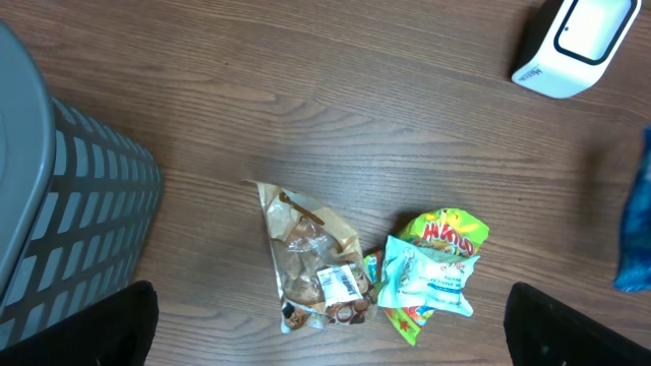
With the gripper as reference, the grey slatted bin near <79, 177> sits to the left.
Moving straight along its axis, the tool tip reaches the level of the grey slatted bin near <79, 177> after 12 centimeters.
